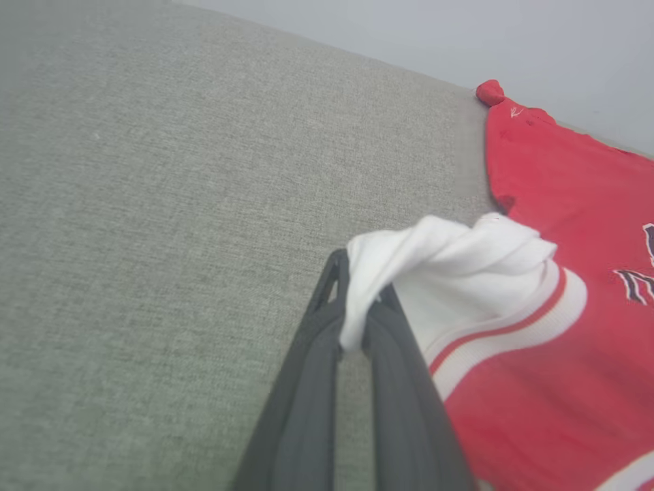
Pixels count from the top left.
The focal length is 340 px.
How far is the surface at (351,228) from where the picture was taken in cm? ~17.8 cm
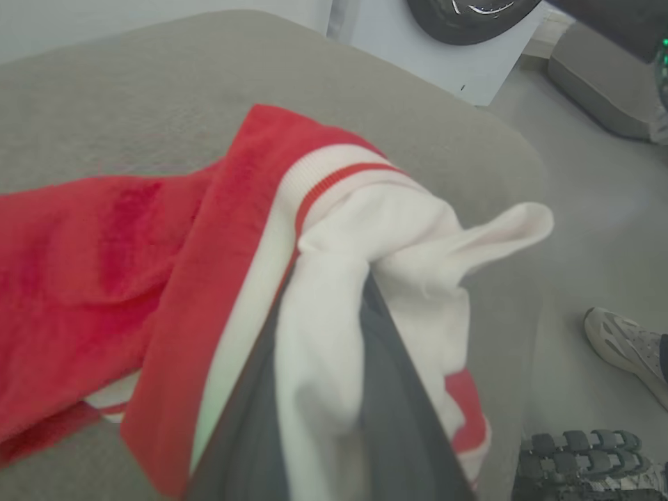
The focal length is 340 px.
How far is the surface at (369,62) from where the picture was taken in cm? ~45.1 cm
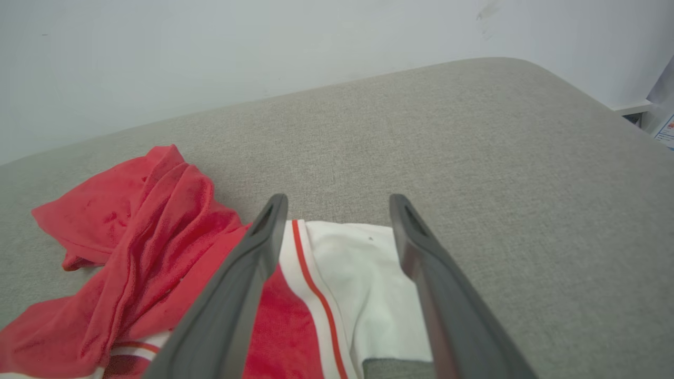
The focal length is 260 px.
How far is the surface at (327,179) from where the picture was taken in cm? ~23.9 cm
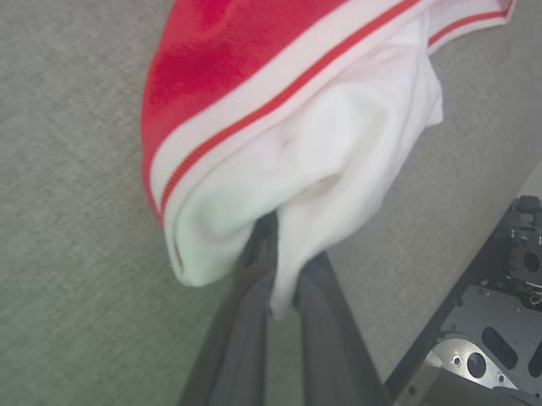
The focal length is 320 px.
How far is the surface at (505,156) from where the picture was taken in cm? ~16.1 cm
